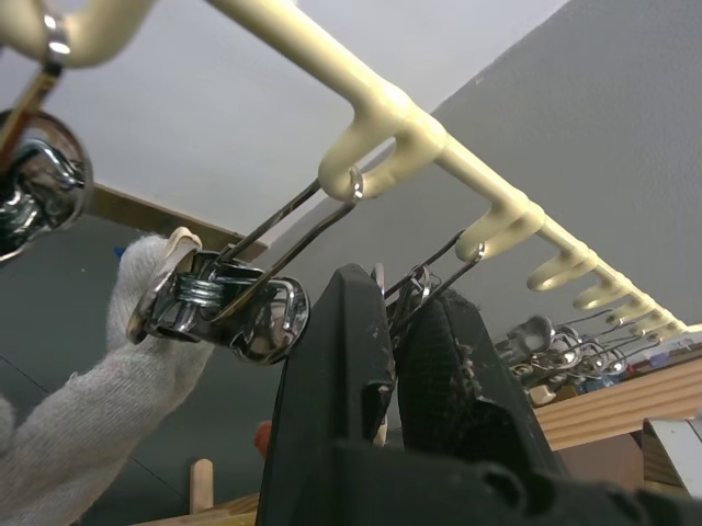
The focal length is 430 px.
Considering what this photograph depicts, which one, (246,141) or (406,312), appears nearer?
(406,312)

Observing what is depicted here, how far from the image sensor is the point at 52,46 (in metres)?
0.082

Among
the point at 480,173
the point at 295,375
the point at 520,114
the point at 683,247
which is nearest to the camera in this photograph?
the point at 295,375

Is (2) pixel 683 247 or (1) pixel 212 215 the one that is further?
(1) pixel 212 215

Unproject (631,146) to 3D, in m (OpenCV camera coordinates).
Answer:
(0.375, -0.155, 0.566)

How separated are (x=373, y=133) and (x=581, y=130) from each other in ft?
2.120

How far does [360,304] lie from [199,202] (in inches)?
34.29

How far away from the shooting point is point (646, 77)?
1.843 feet

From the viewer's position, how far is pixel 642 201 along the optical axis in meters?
0.548

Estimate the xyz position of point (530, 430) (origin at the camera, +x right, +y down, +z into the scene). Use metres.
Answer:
(0.026, 0.024, 0.061)

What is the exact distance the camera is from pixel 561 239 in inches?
5.83

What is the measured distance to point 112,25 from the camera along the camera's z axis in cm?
8.8

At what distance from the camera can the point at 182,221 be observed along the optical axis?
0.909 meters

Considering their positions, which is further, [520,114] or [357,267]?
[520,114]

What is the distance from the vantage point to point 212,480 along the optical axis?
79.1 cm

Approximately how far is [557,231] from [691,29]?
0.596 meters

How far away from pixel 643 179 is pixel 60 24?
0.643 meters

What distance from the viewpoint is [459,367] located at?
0.222 feet

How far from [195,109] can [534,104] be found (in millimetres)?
551

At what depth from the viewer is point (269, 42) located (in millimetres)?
75

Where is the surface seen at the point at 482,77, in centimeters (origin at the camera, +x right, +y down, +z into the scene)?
(23.6, -33.0, 76.3)

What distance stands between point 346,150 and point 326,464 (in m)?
0.062

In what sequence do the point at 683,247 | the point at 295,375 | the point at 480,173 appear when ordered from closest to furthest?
the point at 295,375 < the point at 480,173 < the point at 683,247
